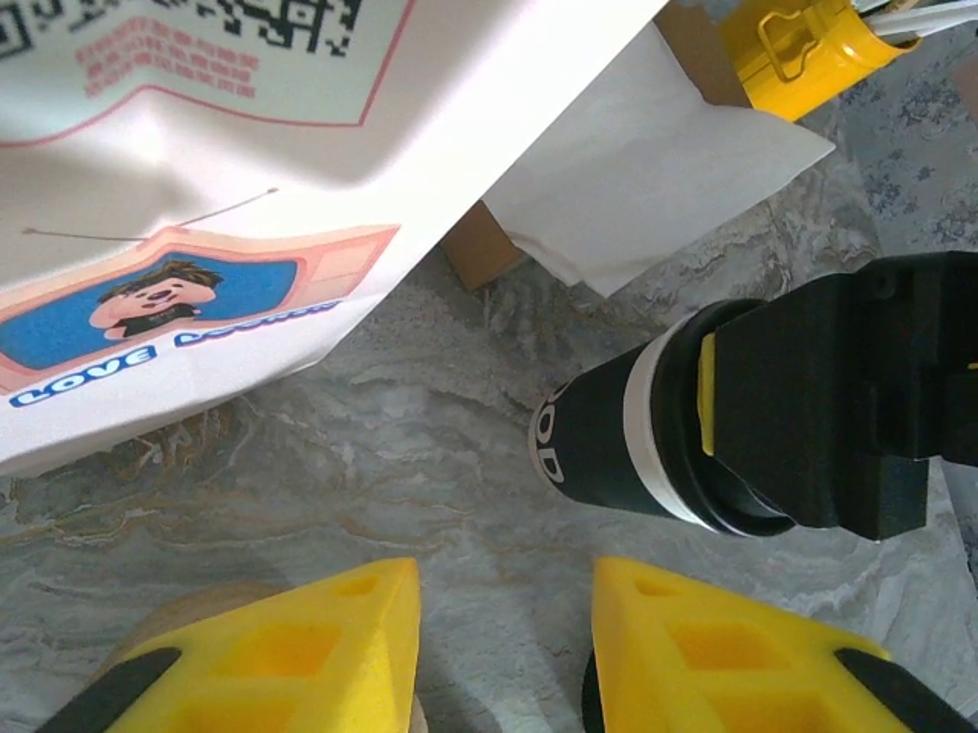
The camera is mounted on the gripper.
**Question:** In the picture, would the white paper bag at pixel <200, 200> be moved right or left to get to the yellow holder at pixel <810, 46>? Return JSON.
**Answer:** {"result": "right"}

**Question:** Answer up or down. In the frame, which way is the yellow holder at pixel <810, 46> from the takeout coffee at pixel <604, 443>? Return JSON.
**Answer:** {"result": "up"}

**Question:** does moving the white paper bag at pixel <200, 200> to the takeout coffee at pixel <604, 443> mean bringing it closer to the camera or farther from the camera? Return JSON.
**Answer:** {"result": "farther"}

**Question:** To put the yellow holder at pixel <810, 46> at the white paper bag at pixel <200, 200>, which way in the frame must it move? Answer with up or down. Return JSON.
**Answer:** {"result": "down"}

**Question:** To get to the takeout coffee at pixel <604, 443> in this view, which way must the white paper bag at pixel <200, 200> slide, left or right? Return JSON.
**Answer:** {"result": "right"}

